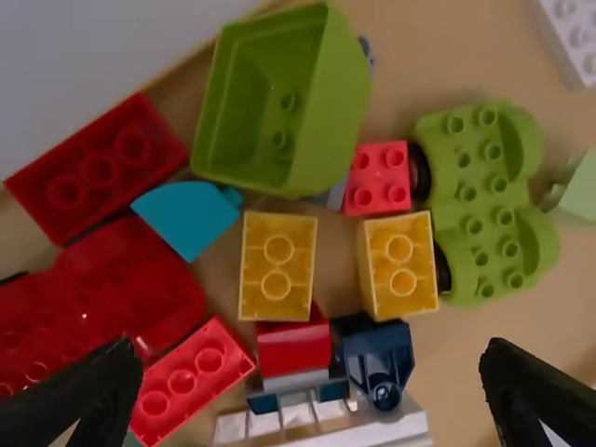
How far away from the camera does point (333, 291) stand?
0.189 meters

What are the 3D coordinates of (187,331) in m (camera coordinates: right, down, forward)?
(-0.053, 0.047, 0.162)

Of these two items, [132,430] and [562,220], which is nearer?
[132,430]

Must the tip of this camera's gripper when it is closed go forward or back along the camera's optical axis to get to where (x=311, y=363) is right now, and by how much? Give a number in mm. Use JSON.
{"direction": "forward", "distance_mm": 67}

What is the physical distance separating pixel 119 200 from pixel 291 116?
3.18 inches

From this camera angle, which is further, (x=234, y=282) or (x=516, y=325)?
(x=516, y=325)

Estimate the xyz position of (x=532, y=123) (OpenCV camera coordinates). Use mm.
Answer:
(106, -48, 168)

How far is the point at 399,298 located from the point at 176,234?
10.5cm

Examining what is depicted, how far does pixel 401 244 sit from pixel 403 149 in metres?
0.044

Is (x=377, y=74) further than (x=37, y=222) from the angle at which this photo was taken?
Yes

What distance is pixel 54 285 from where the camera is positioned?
0.149 metres

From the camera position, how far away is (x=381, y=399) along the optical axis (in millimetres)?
164

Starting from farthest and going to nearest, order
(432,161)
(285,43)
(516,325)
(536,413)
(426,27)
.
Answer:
(516,325)
(426,27)
(432,161)
(285,43)
(536,413)

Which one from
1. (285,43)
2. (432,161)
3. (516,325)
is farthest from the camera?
(516,325)

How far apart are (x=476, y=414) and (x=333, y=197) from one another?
15.9 centimetres

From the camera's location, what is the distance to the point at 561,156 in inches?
7.90

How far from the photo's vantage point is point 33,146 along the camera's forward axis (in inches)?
6.42

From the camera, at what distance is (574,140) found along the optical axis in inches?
7.91

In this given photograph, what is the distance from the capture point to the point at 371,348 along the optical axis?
0.537ft

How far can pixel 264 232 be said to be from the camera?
0.531 ft

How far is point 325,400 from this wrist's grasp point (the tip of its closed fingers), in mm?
85

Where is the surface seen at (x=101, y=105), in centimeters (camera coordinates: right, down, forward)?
(-9.3, -5.5, 16.4)

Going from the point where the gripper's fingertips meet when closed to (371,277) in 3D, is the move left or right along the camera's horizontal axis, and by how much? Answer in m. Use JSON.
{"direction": "right", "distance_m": 0.030}

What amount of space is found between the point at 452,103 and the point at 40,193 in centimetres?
19.7

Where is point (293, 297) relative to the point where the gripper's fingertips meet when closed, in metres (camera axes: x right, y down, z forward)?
(-0.006, -0.003, 0.068)

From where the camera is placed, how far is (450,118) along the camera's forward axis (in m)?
0.166

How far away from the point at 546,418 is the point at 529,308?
0.524 feet
